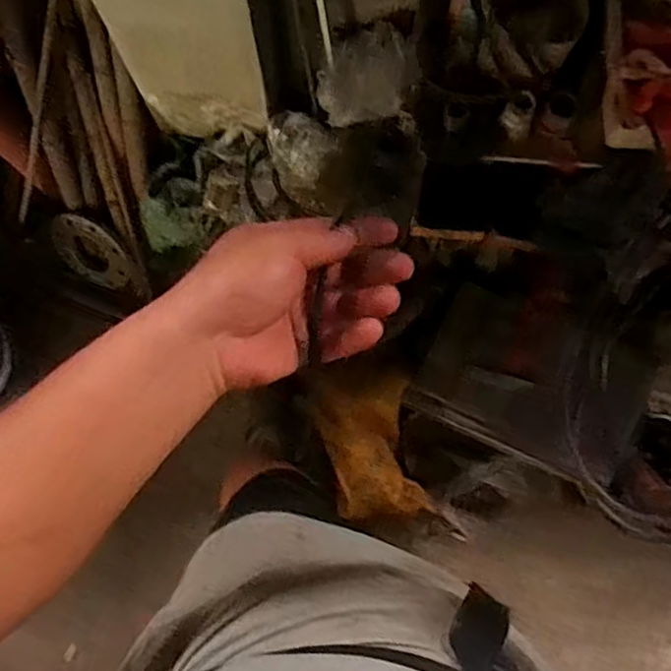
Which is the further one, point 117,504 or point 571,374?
point 571,374

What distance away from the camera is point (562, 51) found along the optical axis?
32.18 inches

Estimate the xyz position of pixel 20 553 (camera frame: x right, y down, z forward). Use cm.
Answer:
(-16.6, 11.5, 33.1)

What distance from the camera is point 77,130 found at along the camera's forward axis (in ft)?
4.337

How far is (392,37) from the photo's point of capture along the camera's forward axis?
116.9 cm

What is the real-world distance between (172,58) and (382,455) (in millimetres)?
889

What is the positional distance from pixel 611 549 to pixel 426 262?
2.547ft

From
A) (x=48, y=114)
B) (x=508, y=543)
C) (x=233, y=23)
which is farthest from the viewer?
(x=508, y=543)

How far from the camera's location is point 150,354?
0.346 meters

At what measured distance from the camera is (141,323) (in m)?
0.352

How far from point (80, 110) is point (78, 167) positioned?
0.143m

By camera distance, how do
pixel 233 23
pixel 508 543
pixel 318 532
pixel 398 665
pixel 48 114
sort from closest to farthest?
pixel 398 665
pixel 318 532
pixel 233 23
pixel 48 114
pixel 508 543

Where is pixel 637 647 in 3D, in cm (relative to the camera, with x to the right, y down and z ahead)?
(68.7, 71.1, 142.8)

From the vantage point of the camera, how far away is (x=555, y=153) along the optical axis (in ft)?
2.831

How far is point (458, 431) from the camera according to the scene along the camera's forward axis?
139.1cm

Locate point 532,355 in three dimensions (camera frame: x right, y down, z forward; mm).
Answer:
(417, 43, 1324)

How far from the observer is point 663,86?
715 millimetres

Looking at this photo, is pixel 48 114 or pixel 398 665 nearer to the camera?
pixel 398 665

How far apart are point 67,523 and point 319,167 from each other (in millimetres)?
1072

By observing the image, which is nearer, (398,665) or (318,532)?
(398,665)

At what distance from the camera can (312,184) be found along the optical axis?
1317 millimetres

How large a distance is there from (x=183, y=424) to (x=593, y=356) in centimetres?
113.7

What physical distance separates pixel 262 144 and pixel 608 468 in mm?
1036
